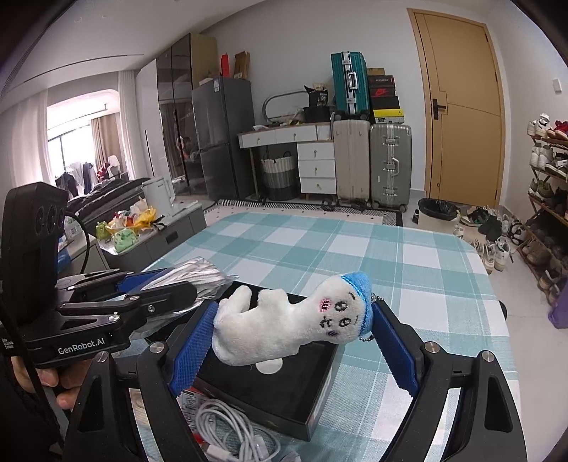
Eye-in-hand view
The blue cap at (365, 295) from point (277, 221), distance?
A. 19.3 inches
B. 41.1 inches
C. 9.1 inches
A

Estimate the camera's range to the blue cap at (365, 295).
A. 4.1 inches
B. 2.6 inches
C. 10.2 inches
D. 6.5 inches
A

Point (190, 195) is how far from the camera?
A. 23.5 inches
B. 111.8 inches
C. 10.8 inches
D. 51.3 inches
B

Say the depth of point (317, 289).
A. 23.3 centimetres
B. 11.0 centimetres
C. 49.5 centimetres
B

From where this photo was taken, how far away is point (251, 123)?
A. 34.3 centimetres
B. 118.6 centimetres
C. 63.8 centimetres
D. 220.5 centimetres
D

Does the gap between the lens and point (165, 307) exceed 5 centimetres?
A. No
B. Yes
B

